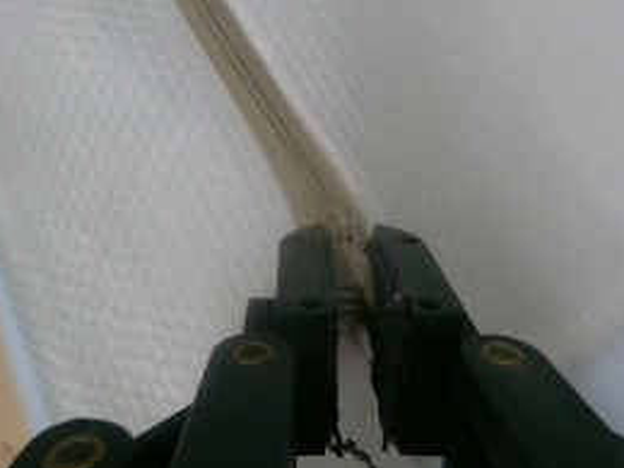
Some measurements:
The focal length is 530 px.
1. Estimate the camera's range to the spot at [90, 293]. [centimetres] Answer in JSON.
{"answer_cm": 15}
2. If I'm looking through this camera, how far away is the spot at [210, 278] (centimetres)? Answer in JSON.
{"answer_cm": 14}
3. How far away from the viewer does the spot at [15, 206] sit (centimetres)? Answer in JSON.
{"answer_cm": 15}
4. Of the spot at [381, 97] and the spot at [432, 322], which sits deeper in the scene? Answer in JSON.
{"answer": "spot at [381, 97]"}
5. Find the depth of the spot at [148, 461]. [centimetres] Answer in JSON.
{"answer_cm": 6}
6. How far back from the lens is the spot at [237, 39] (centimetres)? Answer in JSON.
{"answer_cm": 16}
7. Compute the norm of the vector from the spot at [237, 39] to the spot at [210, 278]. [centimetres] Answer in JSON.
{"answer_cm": 8}
